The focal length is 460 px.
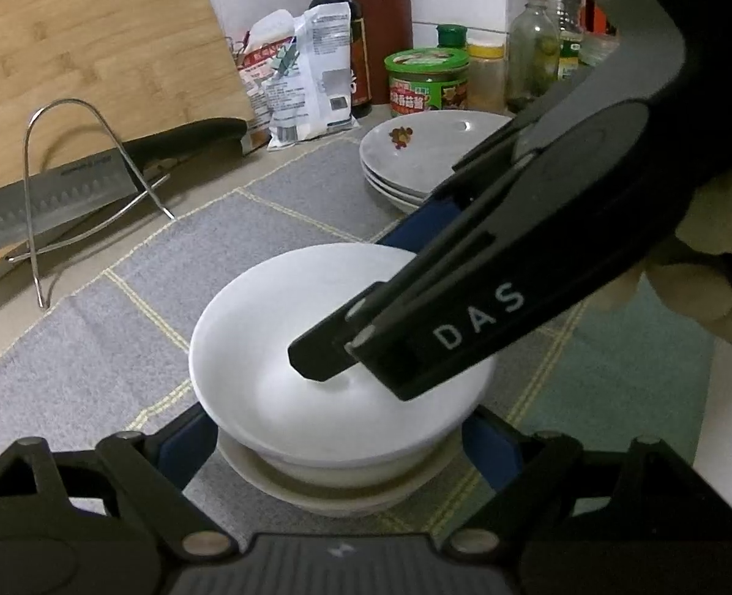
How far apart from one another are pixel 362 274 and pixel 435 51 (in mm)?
439

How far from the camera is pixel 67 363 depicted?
0.863 ft

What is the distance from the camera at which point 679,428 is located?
20.4 centimetres

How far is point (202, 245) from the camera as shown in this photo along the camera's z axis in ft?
1.16

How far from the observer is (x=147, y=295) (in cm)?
31.1

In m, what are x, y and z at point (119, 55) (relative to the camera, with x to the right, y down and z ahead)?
(-0.217, -0.217, 0.321)

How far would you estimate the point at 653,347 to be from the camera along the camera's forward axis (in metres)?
0.25

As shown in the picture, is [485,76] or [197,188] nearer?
[197,188]

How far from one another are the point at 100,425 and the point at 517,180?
0.25 meters

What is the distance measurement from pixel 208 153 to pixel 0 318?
30.5 centimetres

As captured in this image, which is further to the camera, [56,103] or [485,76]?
[485,76]

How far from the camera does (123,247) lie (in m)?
0.36

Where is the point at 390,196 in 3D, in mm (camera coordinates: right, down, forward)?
(18, -73, 328)

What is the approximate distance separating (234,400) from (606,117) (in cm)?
14.2

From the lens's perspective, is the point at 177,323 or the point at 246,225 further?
the point at 246,225

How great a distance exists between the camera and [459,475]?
20.1 centimetres

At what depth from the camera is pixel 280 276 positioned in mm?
190
